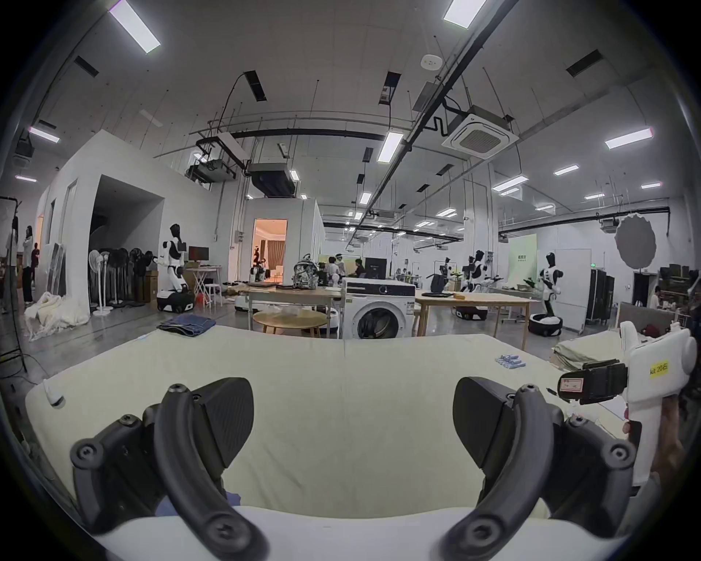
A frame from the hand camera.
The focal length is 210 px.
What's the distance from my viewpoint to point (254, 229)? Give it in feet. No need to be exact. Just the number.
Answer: 20
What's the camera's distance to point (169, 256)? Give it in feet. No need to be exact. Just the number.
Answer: 9
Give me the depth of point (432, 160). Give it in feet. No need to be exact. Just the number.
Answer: 22
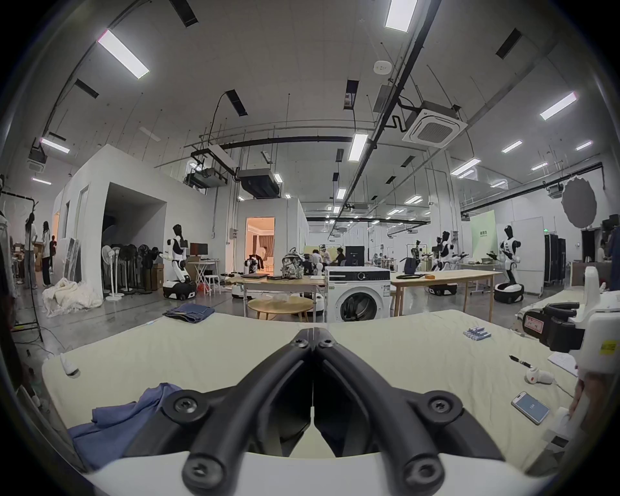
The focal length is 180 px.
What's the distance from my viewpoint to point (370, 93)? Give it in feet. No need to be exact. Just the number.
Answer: 12
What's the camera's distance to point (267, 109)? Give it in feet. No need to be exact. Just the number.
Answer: 15
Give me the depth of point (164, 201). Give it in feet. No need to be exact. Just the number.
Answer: 13
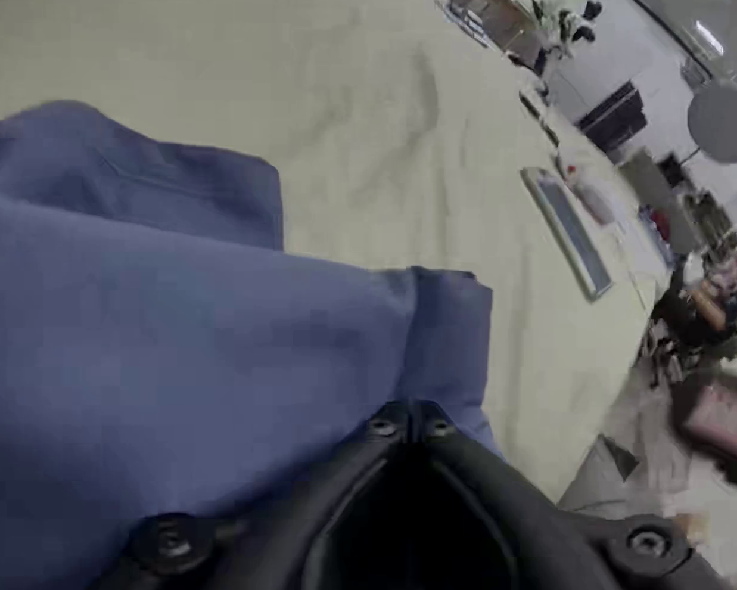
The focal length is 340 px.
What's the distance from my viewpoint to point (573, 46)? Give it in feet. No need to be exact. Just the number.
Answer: 9
